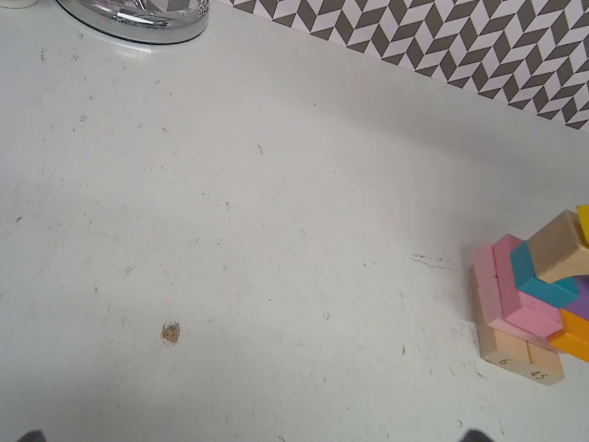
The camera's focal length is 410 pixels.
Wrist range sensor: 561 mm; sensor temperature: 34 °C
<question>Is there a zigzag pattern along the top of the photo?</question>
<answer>Yes, in gray and white.</answer>
<question>depth of the surface at column 366, row 76
Report lengths in centimeters. Don't use digits.</question>
<answer>Forty-eight centimetres</answer>
<question>Tell me the distance from the camera to the tower located at column 532, row 310. Report lengths in centimeters. Don't use digits.</question>
<answer>Twenty-seven centimetres</answer>
<question>Distance from the surface at column 472, row 354 to the tower located at column 532, row 310 in centimeters? Don't use digits.</question>
<answer>Four centimetres</answer>
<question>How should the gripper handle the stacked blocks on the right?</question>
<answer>Approach slowly and grip one block at a time, so the rest of the stack doesn't topple.</answer>
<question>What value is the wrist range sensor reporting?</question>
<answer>The wrist range sensor is reporting 561 mm.</answer>
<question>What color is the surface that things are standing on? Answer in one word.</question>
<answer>White</answer>
<question>Identify whichever of the surface at column 436, row 221 and the surface at column 578, row 143 lies farther from the camera.</question>
<answer>The surface at column 578, row 143</answer>
